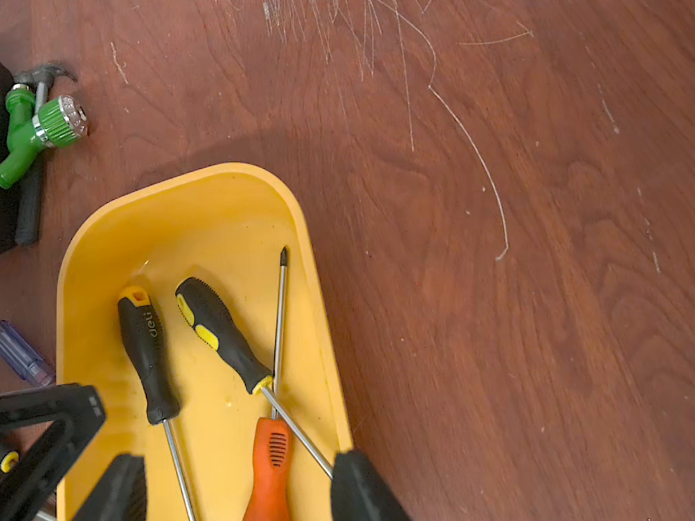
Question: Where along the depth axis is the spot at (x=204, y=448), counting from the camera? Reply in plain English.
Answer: Roughly 295 millimetres from the viewpoint.

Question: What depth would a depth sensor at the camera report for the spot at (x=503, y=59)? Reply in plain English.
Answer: Maybe 330 millimetres.

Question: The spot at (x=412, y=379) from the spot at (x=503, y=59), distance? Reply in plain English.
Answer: approx 203 millimetres

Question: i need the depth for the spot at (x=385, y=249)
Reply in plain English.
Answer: I'd say 311 millimetres.

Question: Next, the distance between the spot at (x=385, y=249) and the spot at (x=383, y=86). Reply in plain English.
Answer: My estimate is 112 millimetres.

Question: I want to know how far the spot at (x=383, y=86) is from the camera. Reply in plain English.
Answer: That's 338 millimetres.

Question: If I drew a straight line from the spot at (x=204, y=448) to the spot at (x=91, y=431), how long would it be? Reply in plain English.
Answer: Looks like 112 millimetres.

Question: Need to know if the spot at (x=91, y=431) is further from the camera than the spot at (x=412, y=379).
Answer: No.

